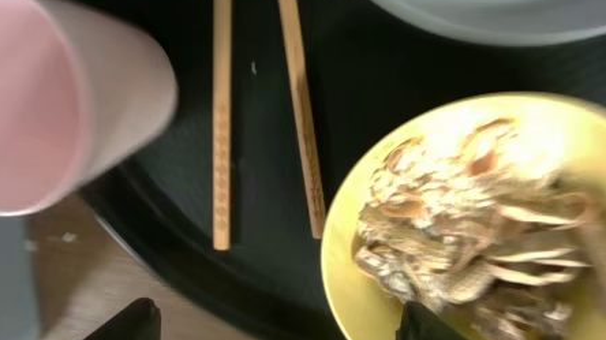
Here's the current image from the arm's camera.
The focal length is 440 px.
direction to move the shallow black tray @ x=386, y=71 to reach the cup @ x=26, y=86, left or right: left
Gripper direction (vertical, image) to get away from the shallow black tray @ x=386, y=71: down.
